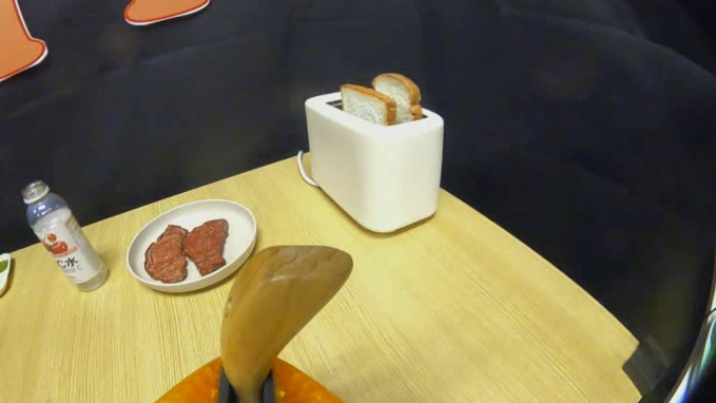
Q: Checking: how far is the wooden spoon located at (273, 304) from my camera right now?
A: 9.2 cm.
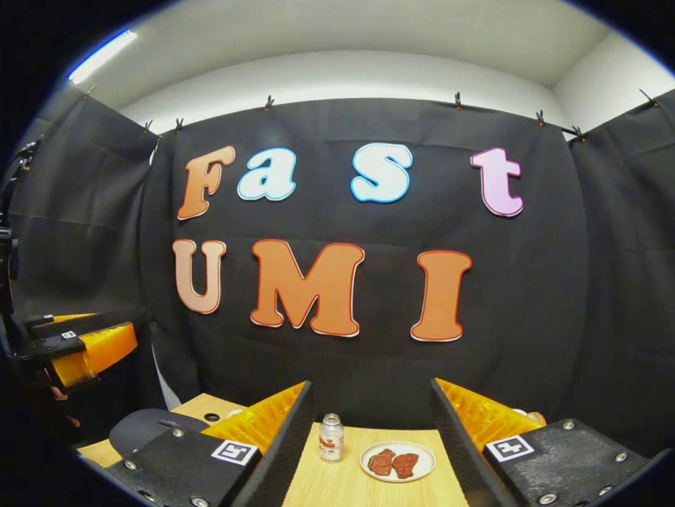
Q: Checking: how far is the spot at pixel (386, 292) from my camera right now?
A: 71.0 cm.
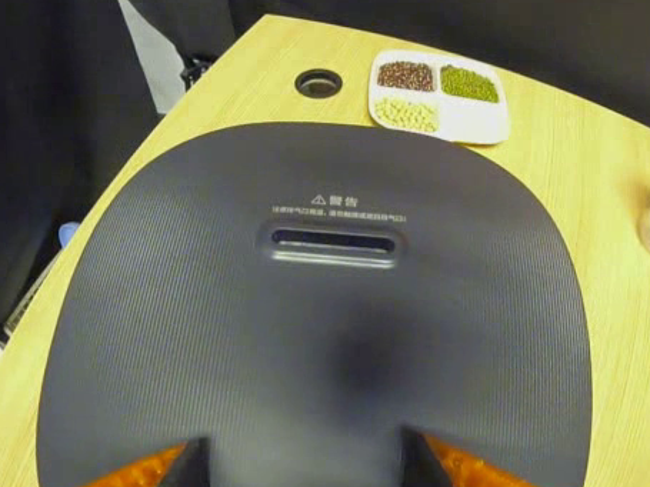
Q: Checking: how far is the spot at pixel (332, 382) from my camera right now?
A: 17.0 cm.
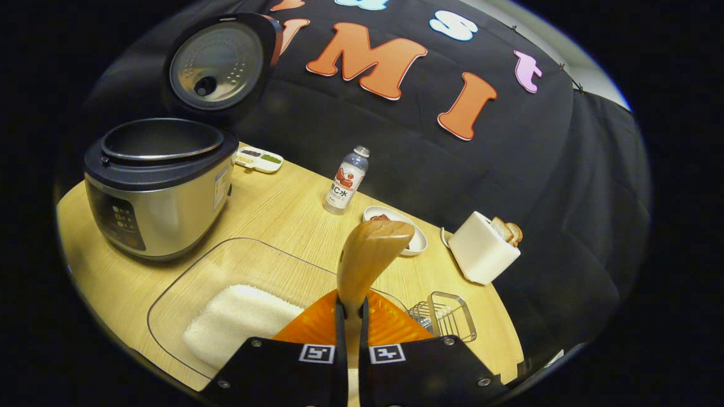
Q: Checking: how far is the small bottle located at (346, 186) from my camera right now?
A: 45.6 cm.
